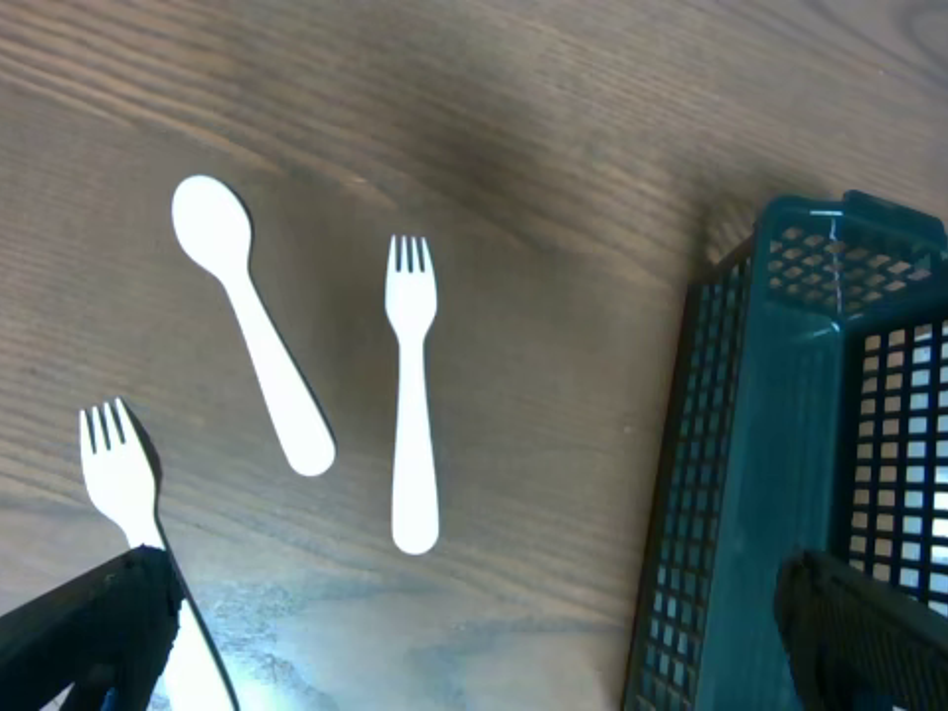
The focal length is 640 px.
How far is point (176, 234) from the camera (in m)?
0.314
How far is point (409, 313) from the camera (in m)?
0.328
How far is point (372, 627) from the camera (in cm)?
29.9
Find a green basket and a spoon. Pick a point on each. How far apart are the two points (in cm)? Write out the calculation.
Green basket: at (832, 431), depth ≈ 36.1 cm
Spoon: at (210, 214), depth ≈ 31.9 cm
Gap in the image plane ≈ 35.3 cm
Depth gap = 36.1 − 31.9 = 4.2 cm
Distance = √(gap in the image plane² + depth gap²) = √(35.3² + 4.2²) = 35.5 cm
